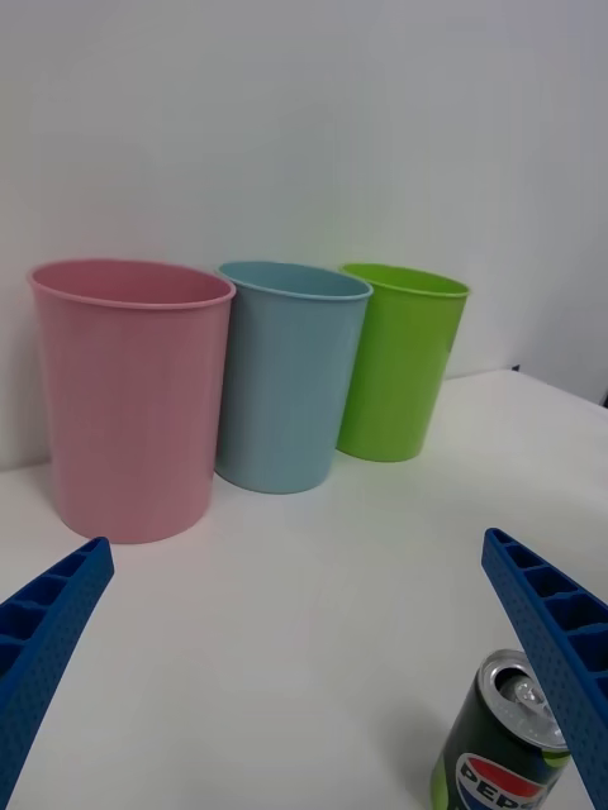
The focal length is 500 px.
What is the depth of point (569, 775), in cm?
31.6
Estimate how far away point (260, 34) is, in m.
0.483
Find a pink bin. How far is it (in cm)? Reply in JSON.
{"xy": [133, 377], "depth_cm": 37.4}
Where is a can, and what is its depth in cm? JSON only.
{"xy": [506, 738], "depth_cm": 23.6}
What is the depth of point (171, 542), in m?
0.454
